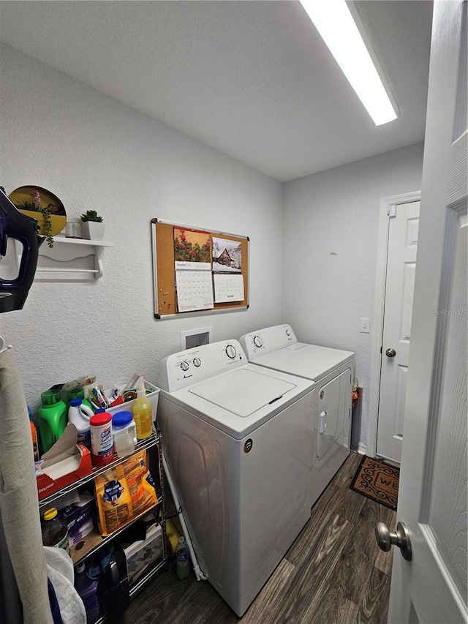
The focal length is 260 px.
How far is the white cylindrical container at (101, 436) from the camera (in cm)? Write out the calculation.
Endpoints: (100, 411), (103, 466)
Real size ≈ 22.7 cm
Size in the image = √((103 - 100)² + (466 - 411)²) = 55 px
Depth = focal length × real size / size in the image = 260 × 22.7 / 55 = 107.3 cm
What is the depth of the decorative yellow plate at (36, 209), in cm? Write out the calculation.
Endpoints: (19, 187), (60, 233)
Real size ≈ 27.6 cm
Size in the image = √((60 - 19)² + (233 - 187)²) = 62 px
Depth = focal length × real size / size in the image = 260 × 27.6 / 62 = 115.7 cm
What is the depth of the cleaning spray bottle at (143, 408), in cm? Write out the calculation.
Endpoints: (138, 380), (148, 437)
Real size ≈ 28.8 cm
Size in the image = √((148 - 138)² + (437 - 380)²) = 58 px
Depth = focal length × real size / size in the image = 260 × 28.8 / 58 = 129.1 cm
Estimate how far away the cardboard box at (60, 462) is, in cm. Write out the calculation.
Endpoints: (36, 479), (89, 450)
Real size ≈ 24.2 cm
Size in the image = √((89 - 36)² + (479 - 450)²) = 60 px
Depth = focal length × real size / size in the image = 260 × 24.2 / 60 = 104.9 cm
